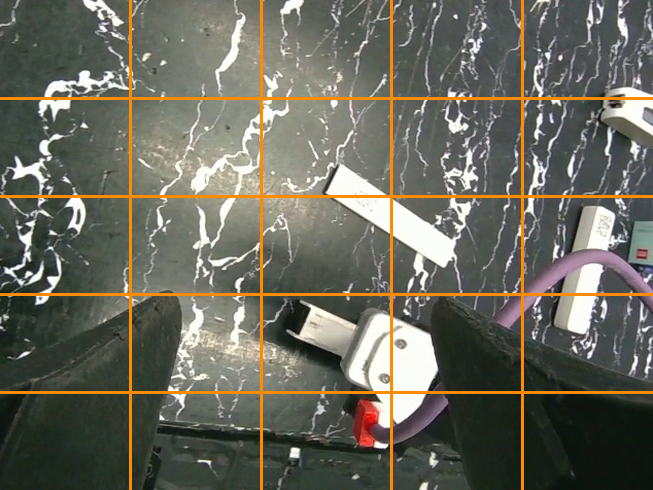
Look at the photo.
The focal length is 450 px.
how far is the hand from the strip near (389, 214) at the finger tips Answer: 0.272 m in a straight line.
